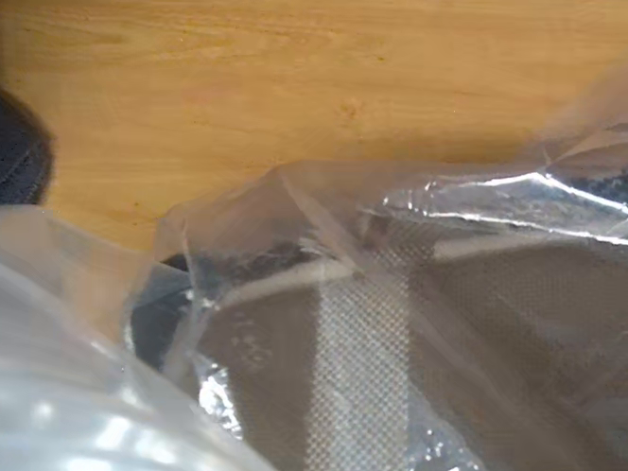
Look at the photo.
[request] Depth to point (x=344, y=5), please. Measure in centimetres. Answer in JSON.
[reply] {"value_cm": 45}
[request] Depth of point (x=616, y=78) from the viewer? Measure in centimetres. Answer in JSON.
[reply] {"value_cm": 36}
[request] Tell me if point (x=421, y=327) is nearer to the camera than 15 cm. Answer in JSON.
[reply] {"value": false}
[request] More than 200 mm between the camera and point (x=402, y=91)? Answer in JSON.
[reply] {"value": true}
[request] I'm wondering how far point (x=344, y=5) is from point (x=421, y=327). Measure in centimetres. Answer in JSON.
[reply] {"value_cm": 31}
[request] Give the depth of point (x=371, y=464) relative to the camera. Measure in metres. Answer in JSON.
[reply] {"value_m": 0.18}
